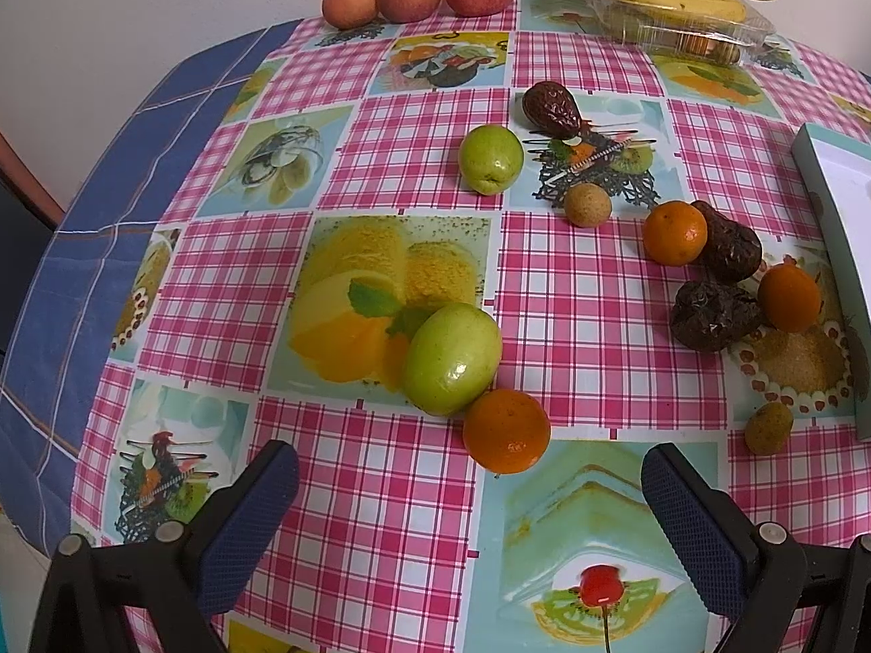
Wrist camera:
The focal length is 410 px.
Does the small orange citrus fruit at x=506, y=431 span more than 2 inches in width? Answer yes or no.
no
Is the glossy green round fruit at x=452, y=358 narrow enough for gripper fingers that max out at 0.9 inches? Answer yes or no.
no
